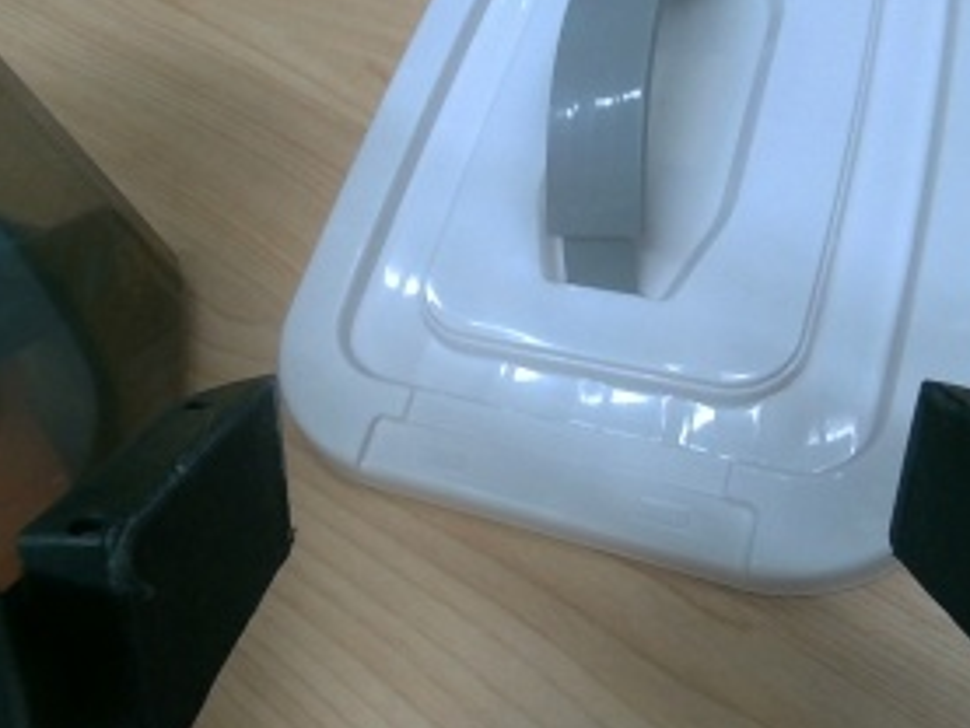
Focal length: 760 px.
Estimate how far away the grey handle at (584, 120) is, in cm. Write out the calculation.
Actual span ≈ 2.3 cm
Opposite edges: (550, 117), (644, 128)
Apparent span = √((644 - 550)² + (128 - 117)²) = 95 px
Distance from the camera = focal length × actual span / apparent span = 760 × 2.3 / 95 = 18.4 cm
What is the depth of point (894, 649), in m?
0.152
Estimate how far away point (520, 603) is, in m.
0.173
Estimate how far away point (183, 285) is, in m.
0.235
